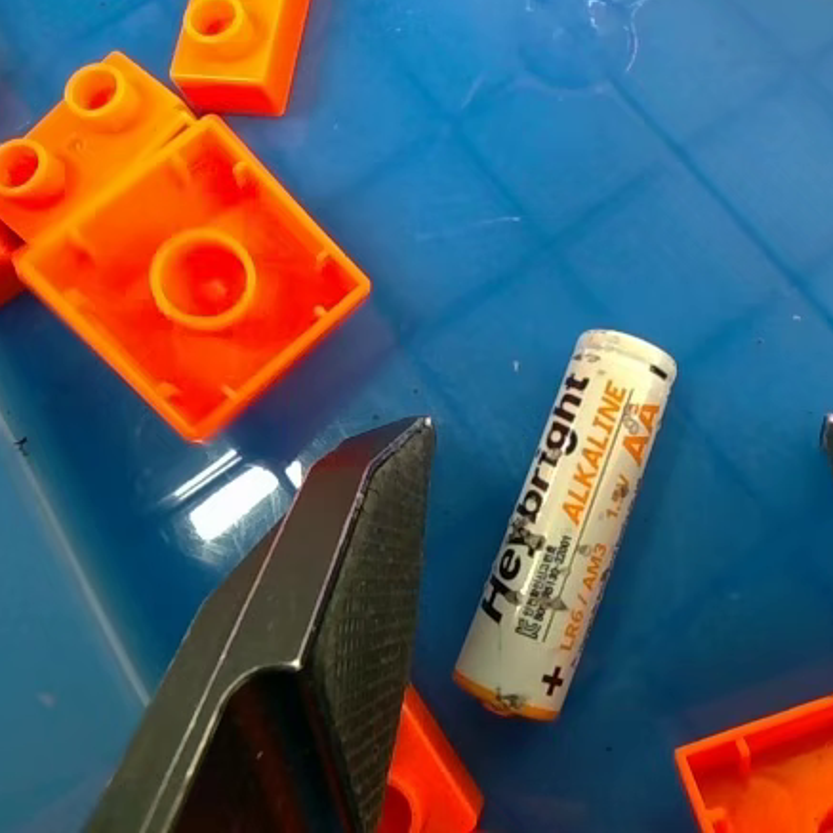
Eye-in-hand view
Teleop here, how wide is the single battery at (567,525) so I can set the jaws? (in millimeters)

15 mm

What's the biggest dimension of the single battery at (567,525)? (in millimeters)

54 mm

